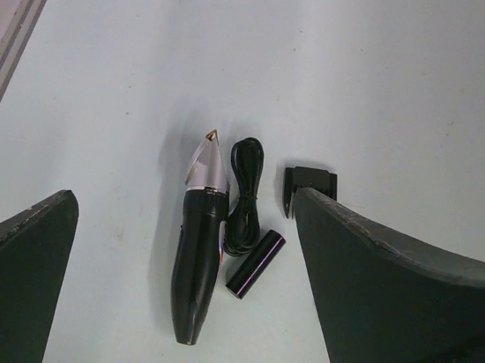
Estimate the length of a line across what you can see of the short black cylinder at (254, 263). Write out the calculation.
Physical span ~ 6.5 cm
Edge pixels: (232, 293), (278, 233)
Apparent span = sqrt((278 - 232)**2 + (293 - 233)**2) = 76 px
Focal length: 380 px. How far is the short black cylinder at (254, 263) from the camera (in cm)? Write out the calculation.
Distance = focal length * physical span / apparent span = 380 * 6.5 / 76 = 32.5 cm
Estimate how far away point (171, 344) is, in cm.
31.6
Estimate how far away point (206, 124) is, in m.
0.40
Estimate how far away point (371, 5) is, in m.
0.45
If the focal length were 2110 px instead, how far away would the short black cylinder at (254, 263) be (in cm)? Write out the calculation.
Distance = focal length * physical span / apparent span = 2110 * 6.5 / 76 = 180.5 cm
